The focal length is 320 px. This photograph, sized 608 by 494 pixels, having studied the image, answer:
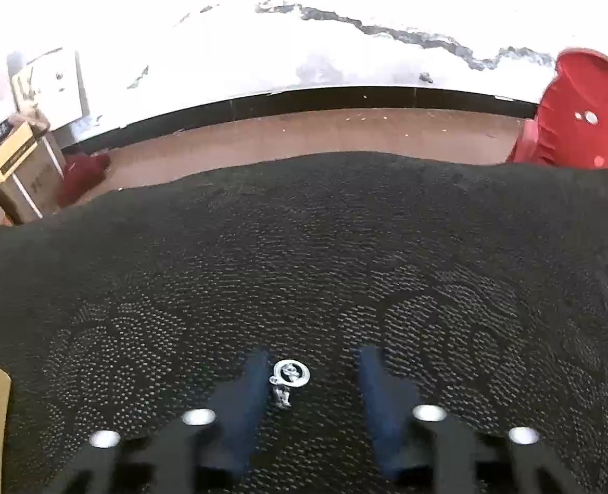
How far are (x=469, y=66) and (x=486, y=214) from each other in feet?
4.62

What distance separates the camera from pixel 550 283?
0.14m

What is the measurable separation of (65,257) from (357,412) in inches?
8.31

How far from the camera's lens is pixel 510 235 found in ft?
0.54

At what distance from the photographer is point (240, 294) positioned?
0.489ft

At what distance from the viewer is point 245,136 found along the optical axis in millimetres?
1192

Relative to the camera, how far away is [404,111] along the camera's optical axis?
1.28 meters

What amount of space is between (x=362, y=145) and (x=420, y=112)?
439 millimetres

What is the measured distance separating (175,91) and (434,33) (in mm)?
1114

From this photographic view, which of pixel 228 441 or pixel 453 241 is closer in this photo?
pixel 228 441

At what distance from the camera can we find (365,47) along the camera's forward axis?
1106 mm

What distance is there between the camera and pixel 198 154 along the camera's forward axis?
1.13 metres

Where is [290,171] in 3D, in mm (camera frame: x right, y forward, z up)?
(-9, 216, 52)

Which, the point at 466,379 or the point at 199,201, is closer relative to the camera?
the point at 466,379

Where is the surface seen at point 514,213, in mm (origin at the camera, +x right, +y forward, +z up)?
(138, 177, 25)

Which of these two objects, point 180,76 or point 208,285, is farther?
point 180,76

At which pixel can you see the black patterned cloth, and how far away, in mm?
(361, 251), 162 mm

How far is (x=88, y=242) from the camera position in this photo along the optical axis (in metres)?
0.19
